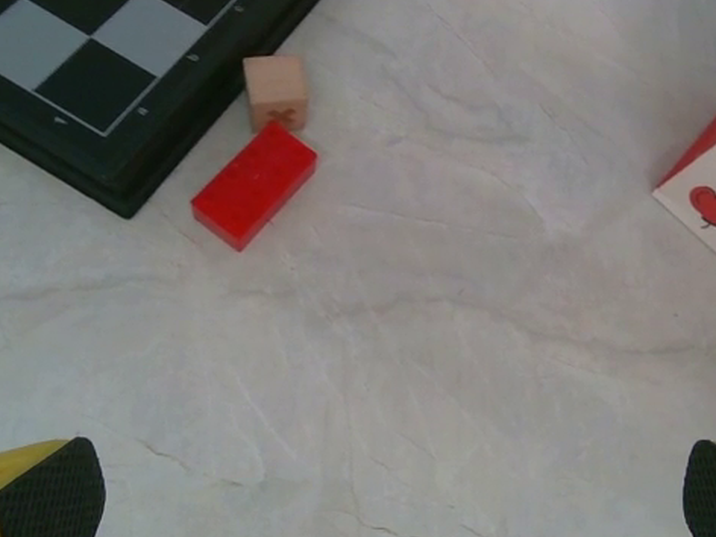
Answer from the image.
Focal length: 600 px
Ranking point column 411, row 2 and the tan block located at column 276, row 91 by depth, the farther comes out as point column 411, row 2.
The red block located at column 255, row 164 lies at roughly 30.7 centimeters from the camera.
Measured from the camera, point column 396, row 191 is 33.6 centimeters away.
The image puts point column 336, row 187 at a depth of 33.1 centimeters.
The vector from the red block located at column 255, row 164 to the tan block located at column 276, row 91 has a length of 4.1 centimeters.
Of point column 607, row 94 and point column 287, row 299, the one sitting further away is point column 607, row 94.
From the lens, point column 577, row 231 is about 34.5 centimeters away.
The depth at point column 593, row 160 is 36.4 centimeters.
